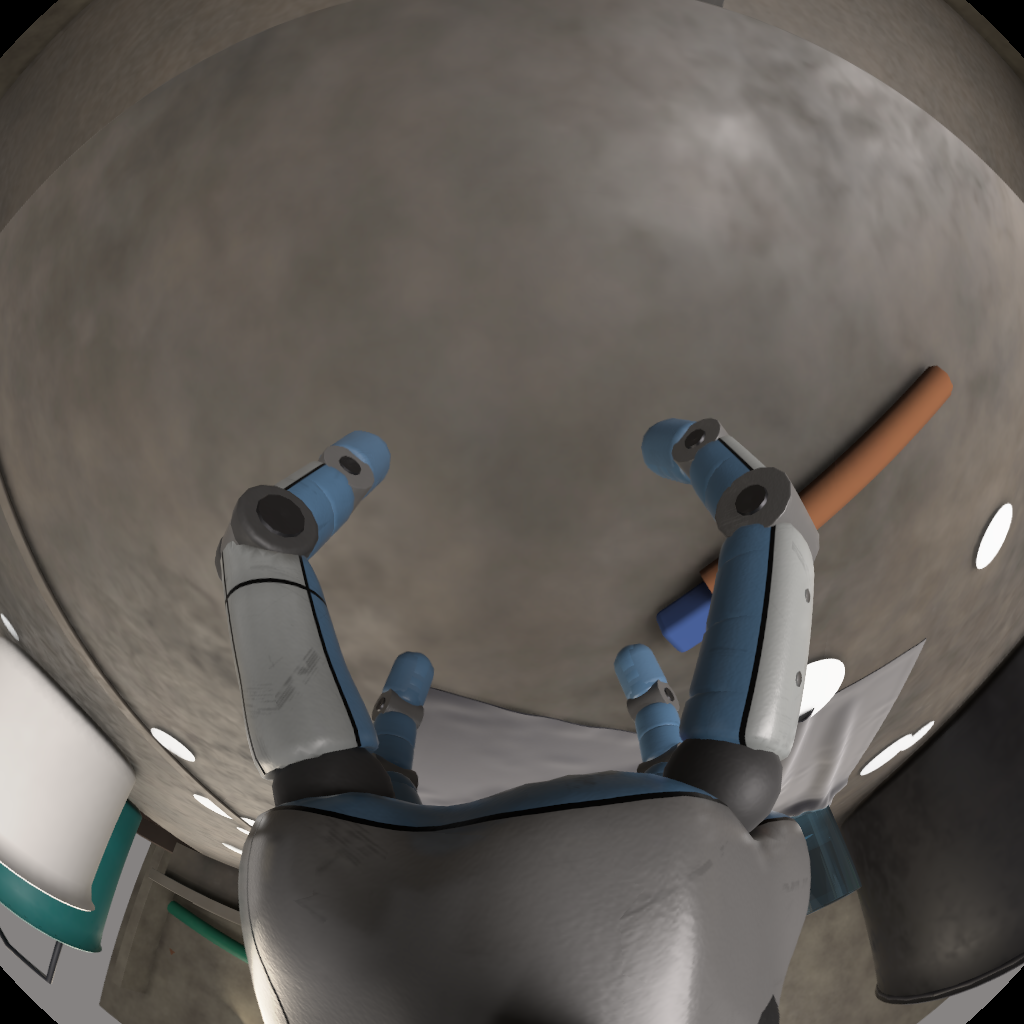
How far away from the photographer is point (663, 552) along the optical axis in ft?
0.606

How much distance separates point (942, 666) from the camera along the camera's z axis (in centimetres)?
27.0

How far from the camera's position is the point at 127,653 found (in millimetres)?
242

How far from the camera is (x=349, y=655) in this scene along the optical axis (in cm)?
21.9

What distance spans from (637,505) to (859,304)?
0.149 metres

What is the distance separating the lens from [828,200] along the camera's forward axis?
10.4 centimetres

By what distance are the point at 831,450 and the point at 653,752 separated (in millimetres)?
163

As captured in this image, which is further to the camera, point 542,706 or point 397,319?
point 542,706

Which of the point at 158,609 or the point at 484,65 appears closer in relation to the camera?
the point at 484,65

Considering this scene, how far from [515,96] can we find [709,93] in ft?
0.258

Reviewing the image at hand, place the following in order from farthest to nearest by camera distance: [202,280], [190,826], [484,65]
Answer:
[190,826] → [202,280] → [484,65]

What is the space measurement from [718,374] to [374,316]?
0.447 ft

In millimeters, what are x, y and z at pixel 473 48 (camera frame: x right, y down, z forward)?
(-15, -175, 83)

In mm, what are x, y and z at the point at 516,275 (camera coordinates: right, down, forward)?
(2, -84, 131)

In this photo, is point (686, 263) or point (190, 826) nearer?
point (686, 263)

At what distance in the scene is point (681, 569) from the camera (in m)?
0.190

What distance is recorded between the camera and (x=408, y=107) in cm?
9.7

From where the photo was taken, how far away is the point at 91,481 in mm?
165

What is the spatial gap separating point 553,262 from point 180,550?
0.244m

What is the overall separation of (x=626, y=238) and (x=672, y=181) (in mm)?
32

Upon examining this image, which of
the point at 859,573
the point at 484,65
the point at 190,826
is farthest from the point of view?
the point at 190,826

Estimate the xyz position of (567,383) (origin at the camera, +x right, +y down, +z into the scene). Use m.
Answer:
(0.021, -0.048, 0.150)

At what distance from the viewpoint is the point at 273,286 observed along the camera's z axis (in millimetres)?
128
